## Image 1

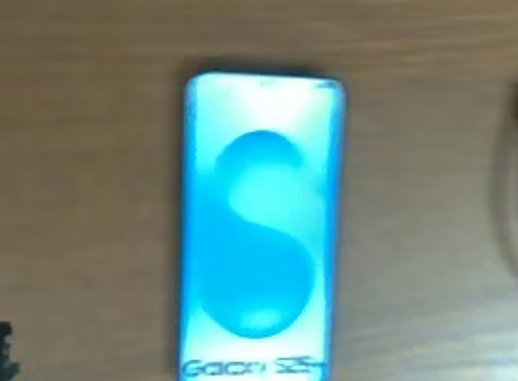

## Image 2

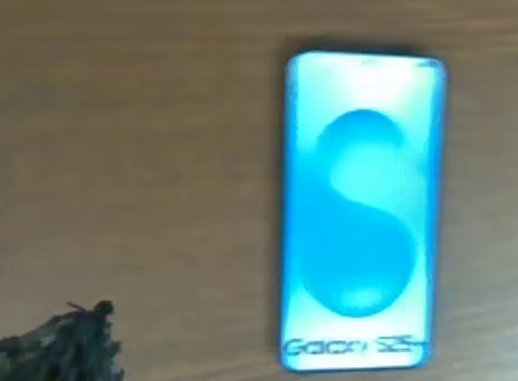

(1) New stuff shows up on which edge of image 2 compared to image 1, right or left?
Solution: left
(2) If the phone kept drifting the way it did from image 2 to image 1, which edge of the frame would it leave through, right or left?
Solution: left
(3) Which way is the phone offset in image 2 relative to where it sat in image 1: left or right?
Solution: right
